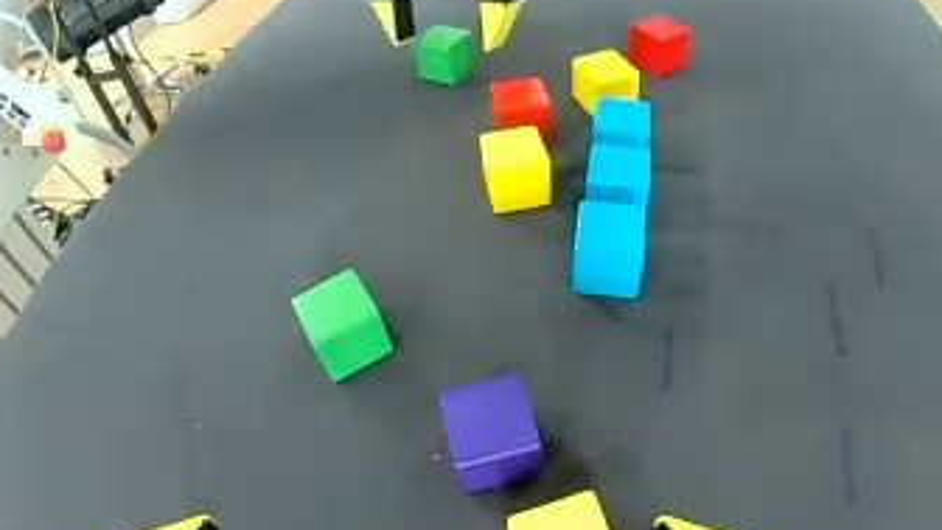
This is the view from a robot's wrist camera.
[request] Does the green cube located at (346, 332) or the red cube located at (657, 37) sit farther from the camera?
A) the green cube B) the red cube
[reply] B) the red cube
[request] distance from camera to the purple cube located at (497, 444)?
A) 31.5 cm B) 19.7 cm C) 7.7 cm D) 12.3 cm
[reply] B) 19.7 cm
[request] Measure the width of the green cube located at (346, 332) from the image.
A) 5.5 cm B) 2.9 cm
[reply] B) 2.9 cm
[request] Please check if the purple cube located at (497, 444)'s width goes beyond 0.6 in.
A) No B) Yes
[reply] B) Yes
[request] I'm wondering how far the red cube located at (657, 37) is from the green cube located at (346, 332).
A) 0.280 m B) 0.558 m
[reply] A) 0.280 m
